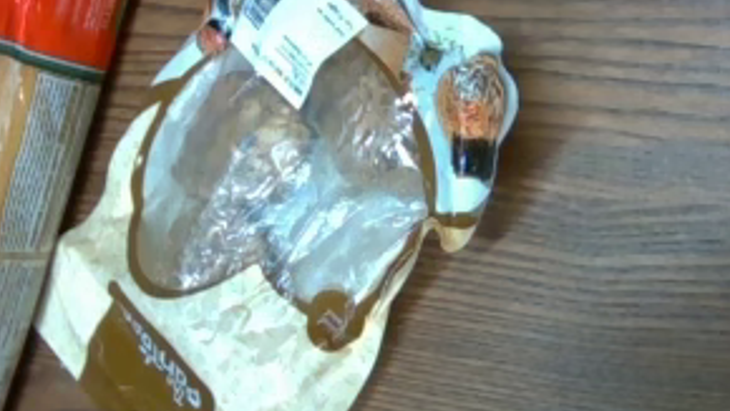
proximity winner the spot at column 154, row 195 vs the spot at column 567, row 205 ... the spot at column 567, row 205
the spot at column 227, row 382 depth ... 297 millimetres
the spot at column 28, row 21 camera depth ... 314 millimetres
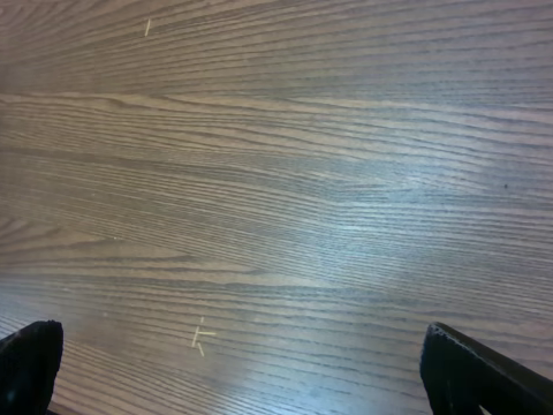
the spot at column 191, row 76 depth ... 388 millimetres
the spot at column 70, row 129 camera depth ... 427 millimetres
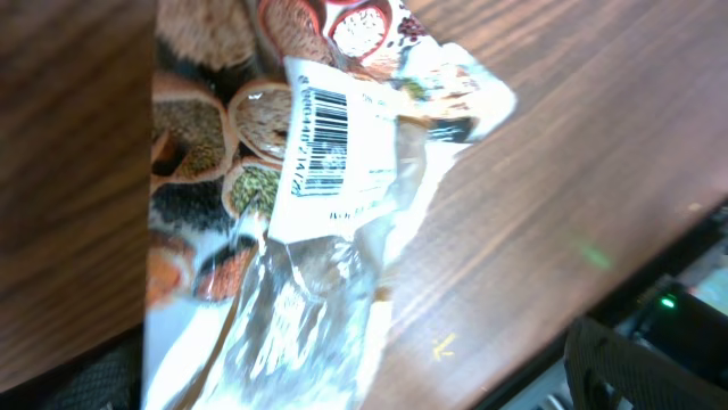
the spot at column 553, row 342 depth ... 374 millimetres
the spot at column 92, row 109 camera depth ... 111 millimetres
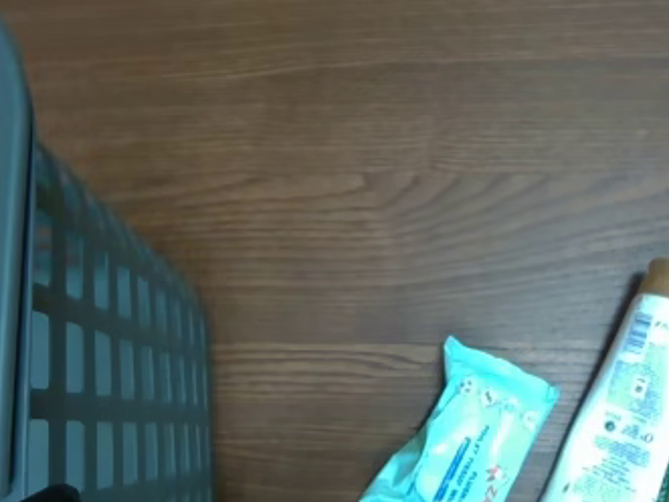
the spot at column 520, row 57 depth ... 485 millimetres
the spot at column 29, row 231 camera depth ... 201 millimetres
